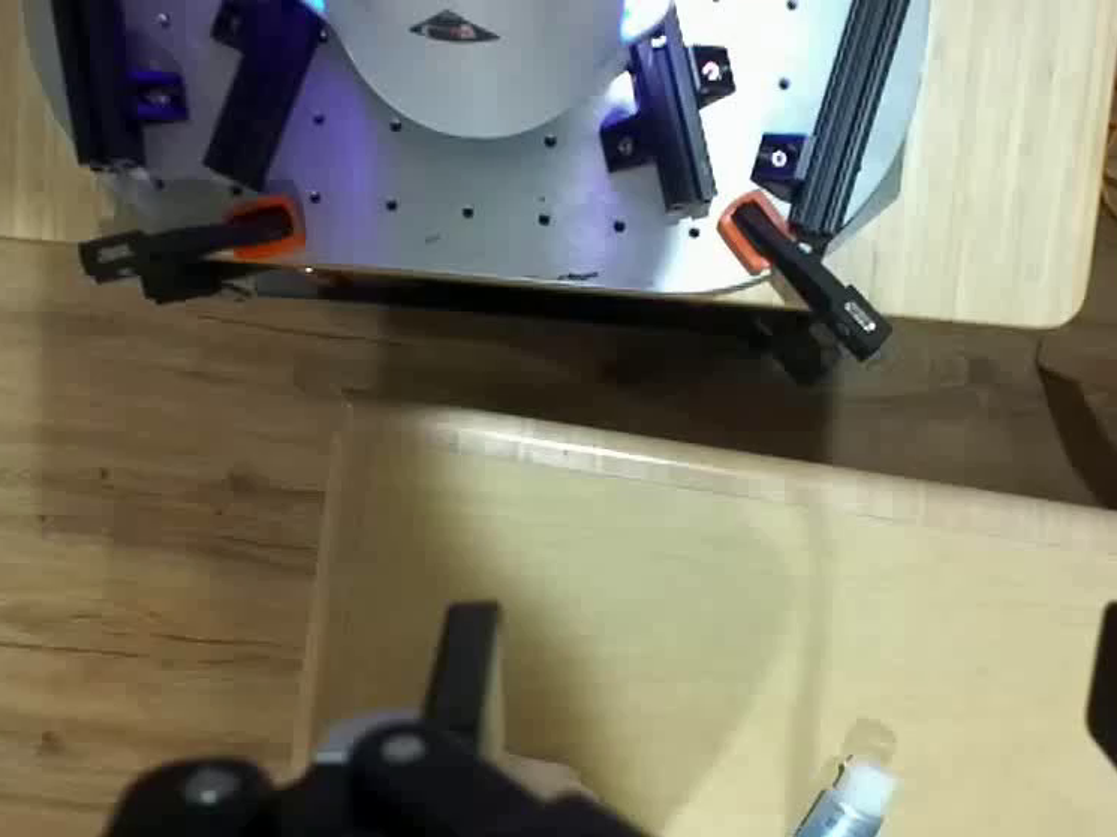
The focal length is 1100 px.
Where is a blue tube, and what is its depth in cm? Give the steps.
Location: (833, 825)
Opposite edges: (813, 797), (878, 835)
Span in the image = sqrt((878 - 813)**2 + (835 - 797)**2) = 75 px
Physical span ~ 4.4 cm
Depth = focal length * physical span / span in the image = 1100 * 4.4 / 75 = 64.5 cm
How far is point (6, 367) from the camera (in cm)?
132.7
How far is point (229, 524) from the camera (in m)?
1.357
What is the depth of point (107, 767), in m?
1.390
